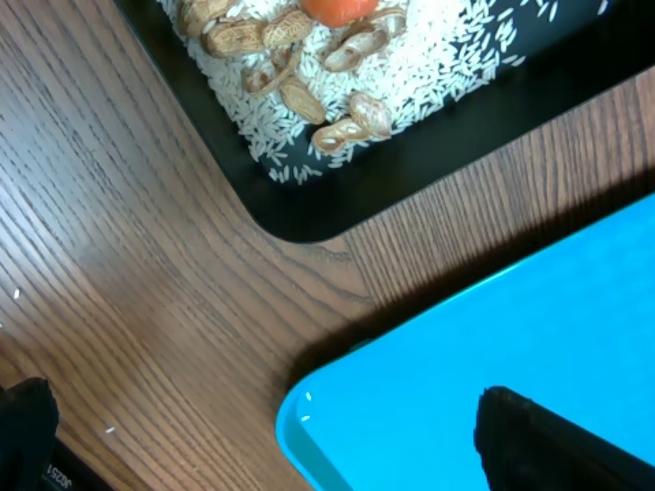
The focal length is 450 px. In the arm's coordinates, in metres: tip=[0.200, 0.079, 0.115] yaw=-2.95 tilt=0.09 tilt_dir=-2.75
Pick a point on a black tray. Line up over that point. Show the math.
Black tray: at (588, 52)
Where the gripper would land: (243, 207)
Gap right in the image ≈ 0.135 m
Gap up in the image ≈ 0.069 m
Image right, in the arm's axes = (cos(yaw), sin(yaw)) = (cos(-2.95), sin(-2.95)) = (-0.982, -0.190)
Image up, in the arm's axes = (-sin(yaw), cos(yaw)) = (0.190, -0.982)
Move = gap right * image right + gap up * image up = 0.135 * (-0.982, -0.190) + 0.069 * (0.190, -0.982) = (-0.119, -0.093) m
Target = tip + move = (0.200, 0.079) + (-0.119, -0.093) = (0.081, -0.014) m
Length of the move = sqrt((-0.119)^2 + (-0.093)^2) = 0.151 m
Lined up before moving (within 0.02 m)? 0.151 >= 0.02, so no
